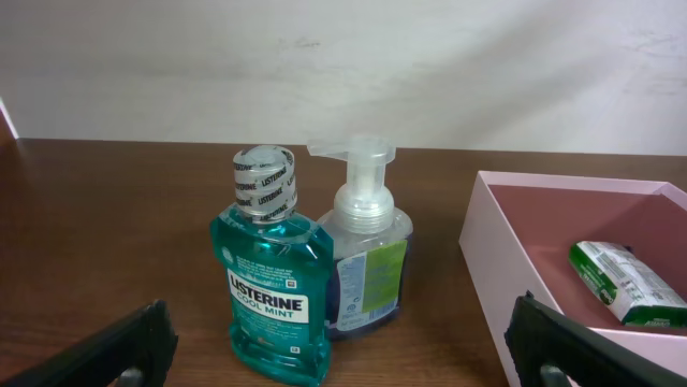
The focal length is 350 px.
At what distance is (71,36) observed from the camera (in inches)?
20.79

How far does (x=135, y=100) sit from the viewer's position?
57.8cm

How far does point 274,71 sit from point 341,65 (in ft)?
0.359

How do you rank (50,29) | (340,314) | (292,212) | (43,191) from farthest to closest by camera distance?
(50,29) → (43,191) → (340,314) → (292,212)

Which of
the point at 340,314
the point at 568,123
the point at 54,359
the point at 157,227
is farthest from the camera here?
the point at 568,123

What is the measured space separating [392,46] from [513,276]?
0.411m

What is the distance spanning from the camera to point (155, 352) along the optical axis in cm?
8.6

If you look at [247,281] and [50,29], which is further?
[50,29]

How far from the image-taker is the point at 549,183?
347 millimetres

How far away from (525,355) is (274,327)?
16.5 centimetres

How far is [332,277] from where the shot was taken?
23.9 cm

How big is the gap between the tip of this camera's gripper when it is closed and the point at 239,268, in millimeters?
120

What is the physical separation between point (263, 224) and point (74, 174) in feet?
1.567

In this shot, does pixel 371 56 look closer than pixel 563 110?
Yes

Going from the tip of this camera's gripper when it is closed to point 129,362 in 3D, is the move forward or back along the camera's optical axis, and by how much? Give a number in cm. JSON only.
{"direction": "back", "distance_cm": 1.9}

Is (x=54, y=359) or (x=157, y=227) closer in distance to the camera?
(x=54, y=359)

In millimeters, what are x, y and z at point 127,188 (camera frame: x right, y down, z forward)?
(-300, -8, 478)

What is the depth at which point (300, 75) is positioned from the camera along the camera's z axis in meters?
0.564

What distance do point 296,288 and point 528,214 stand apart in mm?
283

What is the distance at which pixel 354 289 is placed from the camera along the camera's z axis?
0.252 m

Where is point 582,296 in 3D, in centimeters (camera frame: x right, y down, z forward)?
(23.1, 9.9, 33.5)

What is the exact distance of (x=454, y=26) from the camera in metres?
0.532

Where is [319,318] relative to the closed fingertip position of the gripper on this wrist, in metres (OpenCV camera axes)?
(-0.015, 0.045, 0.125)

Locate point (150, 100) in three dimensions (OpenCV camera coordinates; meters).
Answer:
(-0.324, -0.156, 0.578)

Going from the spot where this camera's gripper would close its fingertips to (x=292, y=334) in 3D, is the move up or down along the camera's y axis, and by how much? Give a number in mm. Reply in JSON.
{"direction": "down", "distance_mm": 56}

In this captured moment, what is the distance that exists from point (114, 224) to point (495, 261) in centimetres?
41.8

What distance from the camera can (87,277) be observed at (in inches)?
13.26
